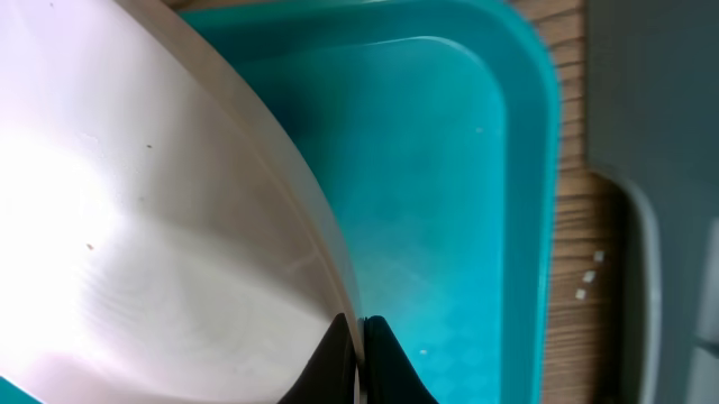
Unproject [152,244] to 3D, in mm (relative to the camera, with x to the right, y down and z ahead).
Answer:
(-59, 12, 103)

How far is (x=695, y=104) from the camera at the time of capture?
0.343ft

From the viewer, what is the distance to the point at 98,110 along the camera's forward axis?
0.08 metres

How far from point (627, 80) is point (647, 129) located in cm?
1.8

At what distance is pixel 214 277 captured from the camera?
105 mm

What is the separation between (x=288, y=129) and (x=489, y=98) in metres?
0.08

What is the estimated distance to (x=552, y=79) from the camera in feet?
0.41

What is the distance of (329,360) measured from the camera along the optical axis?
2.66 inches

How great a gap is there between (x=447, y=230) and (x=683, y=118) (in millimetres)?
87

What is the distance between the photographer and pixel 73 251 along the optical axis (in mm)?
106

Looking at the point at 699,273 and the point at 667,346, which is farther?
the point at 667,346

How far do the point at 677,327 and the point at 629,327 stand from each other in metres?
0.04

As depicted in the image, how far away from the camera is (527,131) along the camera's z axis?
0.457 ft

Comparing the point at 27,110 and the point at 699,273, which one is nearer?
the point at 27,110

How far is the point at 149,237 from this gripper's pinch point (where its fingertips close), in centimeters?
6.3

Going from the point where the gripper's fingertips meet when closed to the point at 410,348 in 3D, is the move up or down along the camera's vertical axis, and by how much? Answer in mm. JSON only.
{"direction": "down", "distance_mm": 39}

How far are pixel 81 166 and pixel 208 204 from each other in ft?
0.11

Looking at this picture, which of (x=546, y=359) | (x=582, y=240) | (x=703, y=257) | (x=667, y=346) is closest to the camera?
(x=703, y=257)

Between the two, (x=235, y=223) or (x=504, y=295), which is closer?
(x=235, y=223)

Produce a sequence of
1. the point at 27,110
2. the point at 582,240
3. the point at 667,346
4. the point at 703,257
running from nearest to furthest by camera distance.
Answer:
1. the point at 27,110
2. the point at 703,257
3. the point at 667,346
4. the point at 582,240

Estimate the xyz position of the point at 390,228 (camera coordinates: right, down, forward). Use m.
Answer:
(0.013, 0.011, 0.157)

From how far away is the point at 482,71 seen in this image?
0.14 metres

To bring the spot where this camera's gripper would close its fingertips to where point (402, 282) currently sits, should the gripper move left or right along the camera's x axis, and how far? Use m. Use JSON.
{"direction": "right", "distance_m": 0.020}

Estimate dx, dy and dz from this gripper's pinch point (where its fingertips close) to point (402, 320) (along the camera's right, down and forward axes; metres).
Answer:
(0.021, 0.023, 0.081)

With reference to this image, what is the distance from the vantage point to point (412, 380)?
0.06 metres

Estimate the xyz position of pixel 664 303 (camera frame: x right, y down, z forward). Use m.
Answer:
(0.114, 0.038, 0.135)

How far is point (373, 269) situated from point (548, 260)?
0.07 metres
